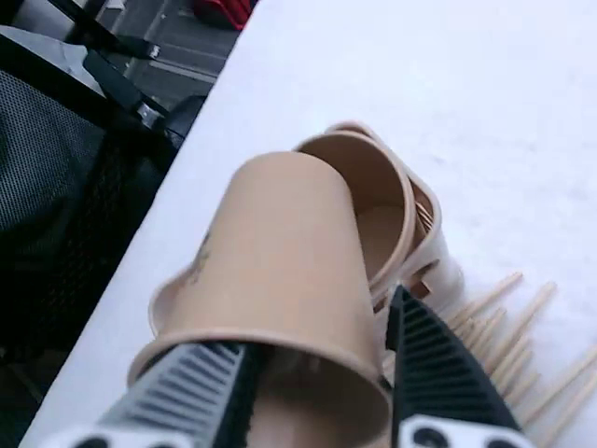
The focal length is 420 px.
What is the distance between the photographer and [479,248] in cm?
30.9

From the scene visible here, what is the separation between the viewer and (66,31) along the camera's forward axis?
1.77 m

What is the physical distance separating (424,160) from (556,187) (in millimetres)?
95

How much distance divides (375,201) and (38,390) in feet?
3.95

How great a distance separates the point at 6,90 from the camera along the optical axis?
48.5cm

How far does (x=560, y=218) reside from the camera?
0.961ft

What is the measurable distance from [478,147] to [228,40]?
1.37 m

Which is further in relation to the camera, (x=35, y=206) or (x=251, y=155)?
(x=35, y=206)

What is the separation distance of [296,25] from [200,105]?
0.44m

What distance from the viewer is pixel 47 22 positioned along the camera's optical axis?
5.580 ft

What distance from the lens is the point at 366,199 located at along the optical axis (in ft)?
0.69

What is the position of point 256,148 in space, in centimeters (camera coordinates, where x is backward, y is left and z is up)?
(-41.9, 4.3, 7.6)

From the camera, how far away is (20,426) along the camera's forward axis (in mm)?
976

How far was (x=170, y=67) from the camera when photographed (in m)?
1.59

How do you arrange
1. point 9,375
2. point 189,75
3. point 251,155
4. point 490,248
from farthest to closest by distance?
point 189,75, point 9,375, point 251,155, point 490,248

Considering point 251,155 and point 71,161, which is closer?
point 251,155

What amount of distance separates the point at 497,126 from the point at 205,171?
27.6 centimetres

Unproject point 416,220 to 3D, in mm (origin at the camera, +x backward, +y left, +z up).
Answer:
(-175, -49, 2)

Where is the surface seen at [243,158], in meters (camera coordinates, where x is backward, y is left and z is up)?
(-0.422, 0.055, 0.067)

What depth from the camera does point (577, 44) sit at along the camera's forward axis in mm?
319

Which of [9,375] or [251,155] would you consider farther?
[9,375]

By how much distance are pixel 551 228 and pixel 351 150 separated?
185 mm

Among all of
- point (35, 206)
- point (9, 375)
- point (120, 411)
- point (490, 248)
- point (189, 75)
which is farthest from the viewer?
point (189, 75)
